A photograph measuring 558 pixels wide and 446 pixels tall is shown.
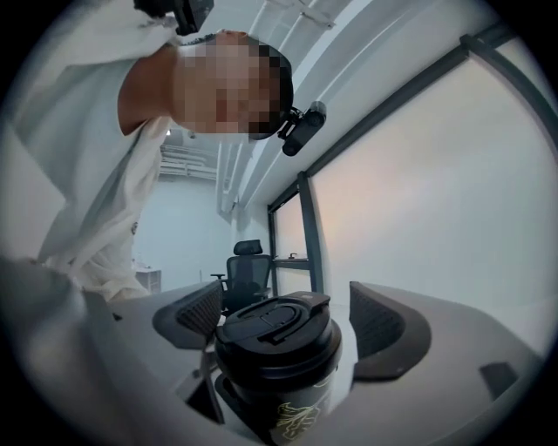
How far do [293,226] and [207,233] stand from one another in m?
2.10

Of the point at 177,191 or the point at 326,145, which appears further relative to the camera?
the point at 177,191

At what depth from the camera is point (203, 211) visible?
2.78 m

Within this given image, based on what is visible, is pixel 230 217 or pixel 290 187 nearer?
pixel 290 187

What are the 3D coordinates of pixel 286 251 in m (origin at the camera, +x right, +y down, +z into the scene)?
(0.088, 0.411, 1.748)

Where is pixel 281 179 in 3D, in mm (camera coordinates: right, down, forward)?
(16, -518, 1585)

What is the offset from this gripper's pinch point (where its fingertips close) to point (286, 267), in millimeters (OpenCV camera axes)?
(91, 557, 1543)

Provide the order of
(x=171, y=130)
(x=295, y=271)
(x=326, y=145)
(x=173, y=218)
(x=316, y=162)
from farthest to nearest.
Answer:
1. (x=173, y=218)
2. (x=171, y=130)
3. (x=295, y=271)
4. (x=316, y=162)
5. (x=326, y=145)

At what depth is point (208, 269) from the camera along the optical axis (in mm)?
2525

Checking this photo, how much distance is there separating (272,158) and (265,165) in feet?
0.55

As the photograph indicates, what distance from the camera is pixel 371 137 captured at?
780mm

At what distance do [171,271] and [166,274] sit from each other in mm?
125

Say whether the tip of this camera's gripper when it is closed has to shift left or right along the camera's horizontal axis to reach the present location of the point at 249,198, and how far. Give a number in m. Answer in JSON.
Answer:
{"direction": "left", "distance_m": 0.554}

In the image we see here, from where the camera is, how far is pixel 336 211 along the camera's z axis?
3.513ft

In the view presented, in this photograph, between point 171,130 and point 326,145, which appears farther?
point 171,130

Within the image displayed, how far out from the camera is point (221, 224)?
2.90 meters

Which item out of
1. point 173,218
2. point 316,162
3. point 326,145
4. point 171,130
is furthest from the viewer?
point 173,218

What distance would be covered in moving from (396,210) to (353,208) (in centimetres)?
31.4

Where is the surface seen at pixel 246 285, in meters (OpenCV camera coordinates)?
(-0.379, 0.729, 1.379)

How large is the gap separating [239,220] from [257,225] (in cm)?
78.4

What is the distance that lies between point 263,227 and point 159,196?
8.470ft

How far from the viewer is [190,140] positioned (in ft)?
6.85

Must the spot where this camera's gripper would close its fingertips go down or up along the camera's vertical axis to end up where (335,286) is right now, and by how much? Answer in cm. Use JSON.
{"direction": "down", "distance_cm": 48.9}

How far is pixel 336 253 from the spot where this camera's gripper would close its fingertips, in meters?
1.04

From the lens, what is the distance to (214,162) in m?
2.64

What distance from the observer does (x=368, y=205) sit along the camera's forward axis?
81.3 cm

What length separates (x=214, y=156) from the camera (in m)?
2.58
